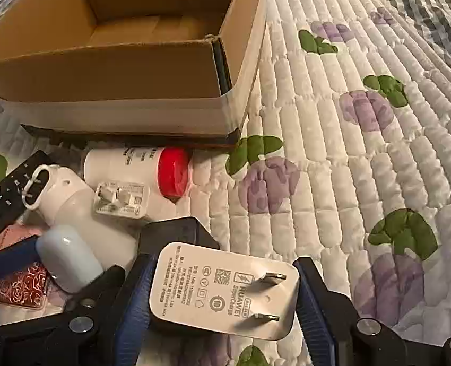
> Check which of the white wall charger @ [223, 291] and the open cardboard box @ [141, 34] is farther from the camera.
the open cardboard box
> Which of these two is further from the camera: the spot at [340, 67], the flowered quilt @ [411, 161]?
the spot at [340, 67]
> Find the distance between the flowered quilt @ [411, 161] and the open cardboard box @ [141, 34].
11.6 inches
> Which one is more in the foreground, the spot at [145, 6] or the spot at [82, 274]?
the spot at [82, 274]
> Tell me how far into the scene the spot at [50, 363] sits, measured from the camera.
2.2 inches
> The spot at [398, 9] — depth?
12.5 inches
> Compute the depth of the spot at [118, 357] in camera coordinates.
2.6 inches
